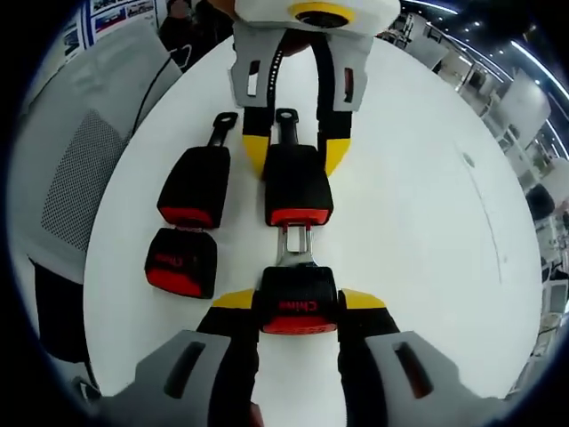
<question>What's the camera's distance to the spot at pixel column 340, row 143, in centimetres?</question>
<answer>Depth: 13.8 cm.</answer>
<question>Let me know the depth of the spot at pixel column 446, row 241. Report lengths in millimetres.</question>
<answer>170 mm from the camera.</answer>
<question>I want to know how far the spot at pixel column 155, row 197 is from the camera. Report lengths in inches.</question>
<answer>I'd say 6.1 in.</answer>
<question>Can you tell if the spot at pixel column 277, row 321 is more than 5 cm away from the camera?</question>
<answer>yes</answer>
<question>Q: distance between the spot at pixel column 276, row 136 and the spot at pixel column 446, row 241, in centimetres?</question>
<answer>Around 24.0 cm, point to point.</answer>
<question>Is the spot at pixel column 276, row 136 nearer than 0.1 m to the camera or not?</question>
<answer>no</answer>
